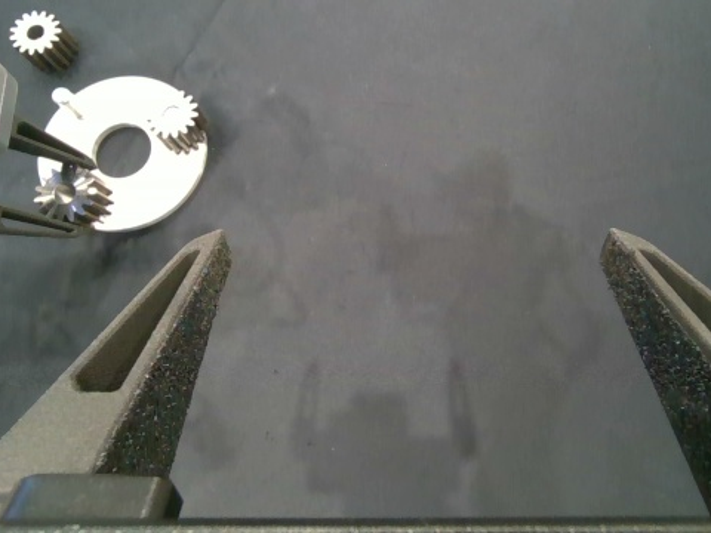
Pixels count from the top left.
How wide must the gripper open to fit around the gear located at [178, 126]?
A) 13 cm B) 4 cm C) 6 cm D) 9 cm
B) 4 cm
Range to the white disc?
A) 27 cm B) 41 cm C) 18 cm D) 63 cm
B) 41 cm
